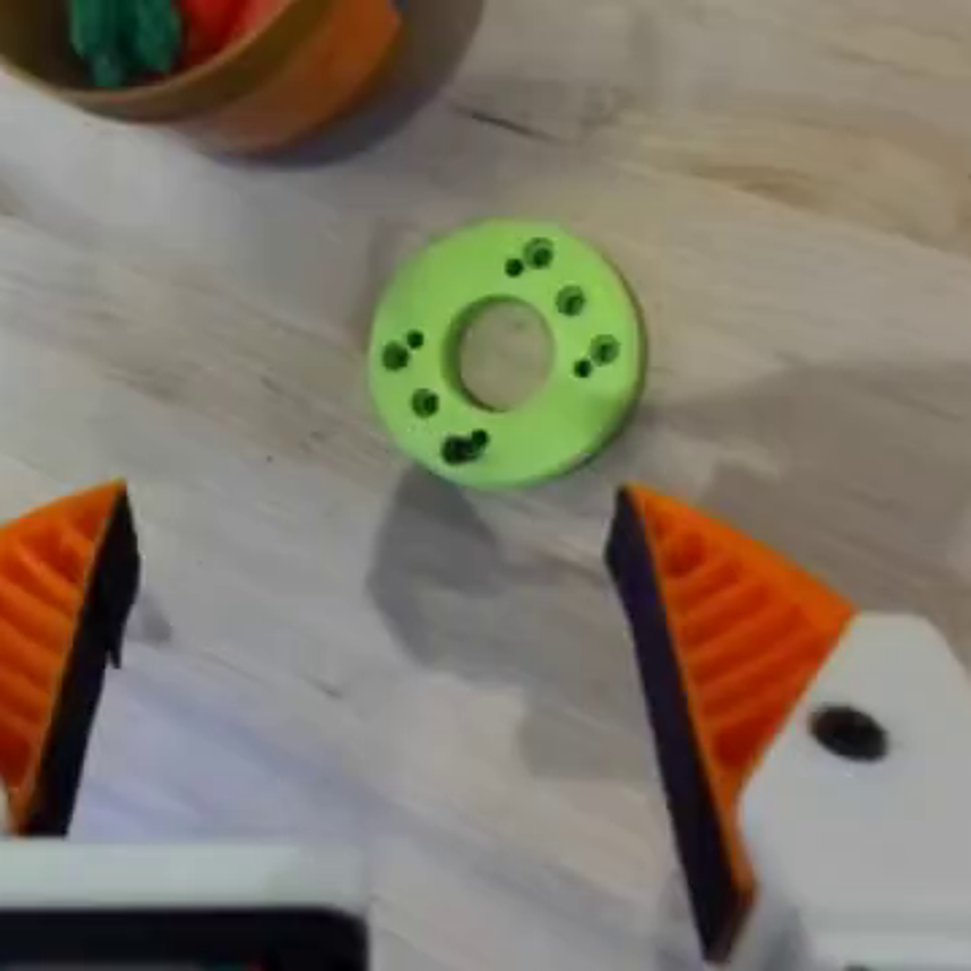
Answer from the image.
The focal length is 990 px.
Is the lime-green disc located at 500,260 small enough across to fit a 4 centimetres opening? no
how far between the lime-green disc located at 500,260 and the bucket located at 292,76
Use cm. 8.8
